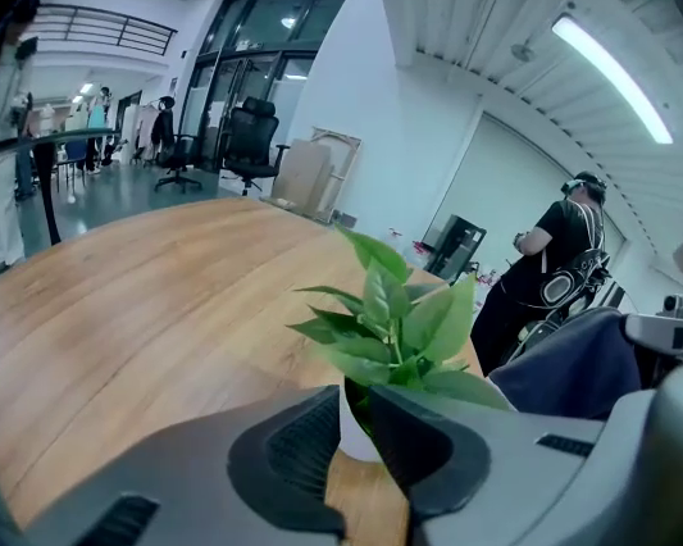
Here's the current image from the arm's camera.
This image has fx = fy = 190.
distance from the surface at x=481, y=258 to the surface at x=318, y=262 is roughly 302 cm
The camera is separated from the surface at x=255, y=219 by 67 cm.
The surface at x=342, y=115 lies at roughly 241 cm from the camera.
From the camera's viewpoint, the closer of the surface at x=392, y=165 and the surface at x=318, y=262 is the surface at x=318, y=262.
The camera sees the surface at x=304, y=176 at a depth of 262 cm.
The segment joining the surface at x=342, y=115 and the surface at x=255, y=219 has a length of 270 cm.
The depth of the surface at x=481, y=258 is 259 cm.
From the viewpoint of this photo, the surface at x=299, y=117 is 256 cm away.
